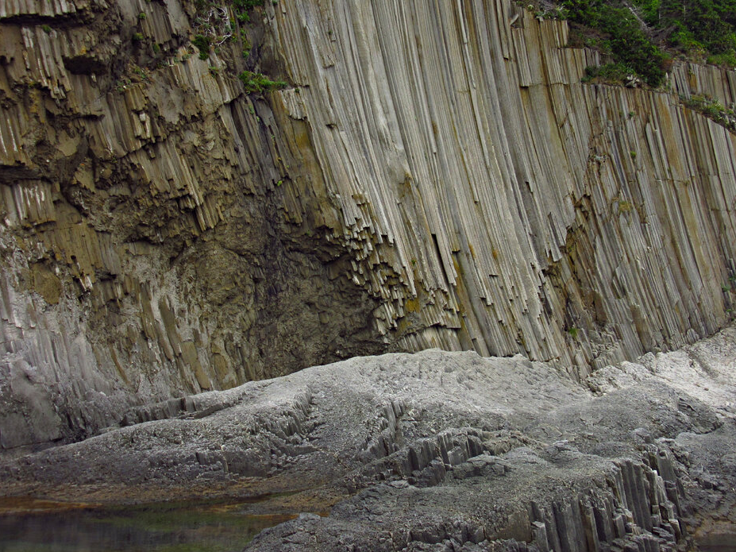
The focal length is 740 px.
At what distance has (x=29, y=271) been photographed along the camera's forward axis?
14.7 m

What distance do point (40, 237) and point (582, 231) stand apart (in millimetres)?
13367

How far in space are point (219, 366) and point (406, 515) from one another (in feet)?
27.4

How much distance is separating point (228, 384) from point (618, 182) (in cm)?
1208

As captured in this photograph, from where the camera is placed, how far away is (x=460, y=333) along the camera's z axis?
57.5 ft

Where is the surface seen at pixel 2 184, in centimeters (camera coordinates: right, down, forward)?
(-718, -180, 1476)

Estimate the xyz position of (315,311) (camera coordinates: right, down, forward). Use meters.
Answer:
(-1.23, 0.84, 17.56)

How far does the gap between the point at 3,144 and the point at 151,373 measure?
540 centimetres

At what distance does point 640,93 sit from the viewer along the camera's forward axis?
69.9 feet

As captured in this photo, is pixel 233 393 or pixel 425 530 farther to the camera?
pixel 233 393

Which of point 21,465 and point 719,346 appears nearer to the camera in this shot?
point 21,465

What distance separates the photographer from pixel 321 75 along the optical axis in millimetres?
17326

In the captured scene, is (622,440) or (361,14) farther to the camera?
(361,14)

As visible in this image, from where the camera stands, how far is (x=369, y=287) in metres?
17.1

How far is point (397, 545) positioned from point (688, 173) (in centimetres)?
1694

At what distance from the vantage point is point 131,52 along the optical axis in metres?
16.4

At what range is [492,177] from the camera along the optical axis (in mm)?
19081

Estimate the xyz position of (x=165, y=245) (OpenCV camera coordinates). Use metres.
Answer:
(-4.52, -0.68, 16.70)

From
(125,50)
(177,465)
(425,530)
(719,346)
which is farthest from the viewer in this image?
(719,346)

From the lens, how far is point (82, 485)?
12413 mm

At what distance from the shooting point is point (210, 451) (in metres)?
12.6

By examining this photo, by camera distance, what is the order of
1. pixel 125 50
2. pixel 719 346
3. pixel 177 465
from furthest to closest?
1. pixel 719 346
2. pixel 125 50
3. pixel 177 465

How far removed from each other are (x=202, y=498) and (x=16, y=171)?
7.61 metres
